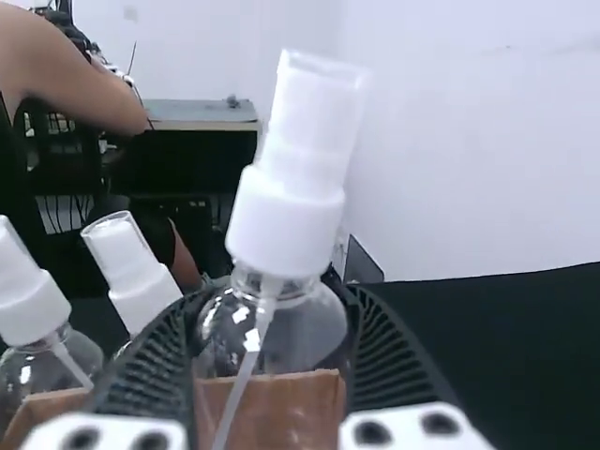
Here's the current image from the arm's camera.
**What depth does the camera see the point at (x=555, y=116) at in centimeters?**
59.0 cm

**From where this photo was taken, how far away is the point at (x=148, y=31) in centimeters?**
172.0 cm

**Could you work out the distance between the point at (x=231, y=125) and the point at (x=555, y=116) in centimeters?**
123.3 cm

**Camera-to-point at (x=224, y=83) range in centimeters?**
177.4 cm

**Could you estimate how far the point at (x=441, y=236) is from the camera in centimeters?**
87.3 cm

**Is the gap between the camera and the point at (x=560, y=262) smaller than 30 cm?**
no

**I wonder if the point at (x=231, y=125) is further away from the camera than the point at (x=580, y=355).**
yes

